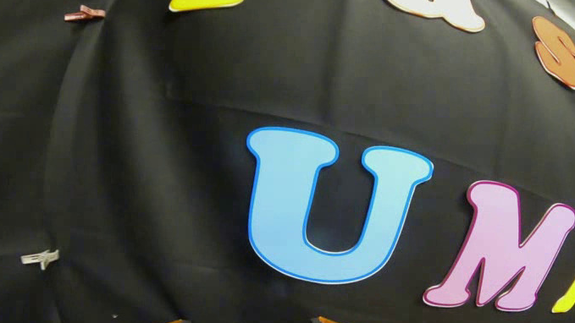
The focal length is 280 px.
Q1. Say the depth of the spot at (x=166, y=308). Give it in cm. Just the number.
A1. 50.2

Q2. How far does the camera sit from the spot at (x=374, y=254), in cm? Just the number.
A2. 43.0

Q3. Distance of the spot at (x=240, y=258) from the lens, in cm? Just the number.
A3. 47.9

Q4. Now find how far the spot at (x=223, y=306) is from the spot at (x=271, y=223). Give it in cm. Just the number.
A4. 24.3

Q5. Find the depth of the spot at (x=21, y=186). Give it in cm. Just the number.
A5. 39.0

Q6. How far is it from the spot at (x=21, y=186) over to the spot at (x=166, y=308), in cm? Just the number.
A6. 49.0

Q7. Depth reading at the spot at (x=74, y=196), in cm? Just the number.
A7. 49.6

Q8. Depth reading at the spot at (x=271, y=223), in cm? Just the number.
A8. 46.4

